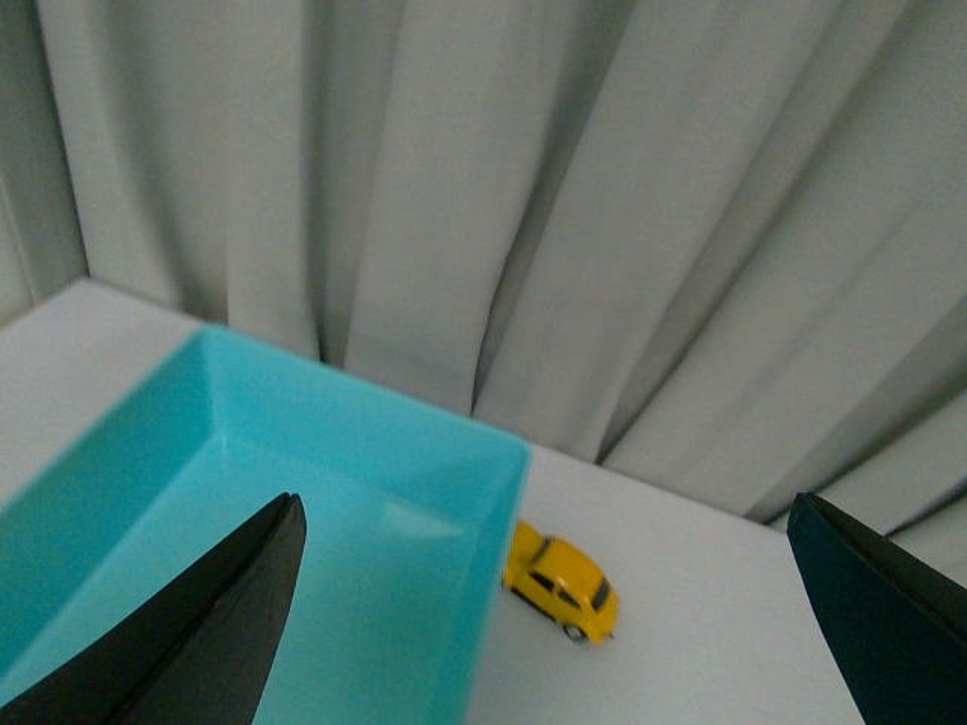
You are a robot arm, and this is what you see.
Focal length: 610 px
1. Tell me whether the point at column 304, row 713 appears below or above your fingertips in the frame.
Below.
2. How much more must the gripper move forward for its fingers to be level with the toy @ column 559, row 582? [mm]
About 203 millimetres.
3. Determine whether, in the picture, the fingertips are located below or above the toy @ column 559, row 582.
Above.
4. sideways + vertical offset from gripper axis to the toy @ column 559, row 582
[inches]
Right by 1.7 inches / down by 10.1 inches.
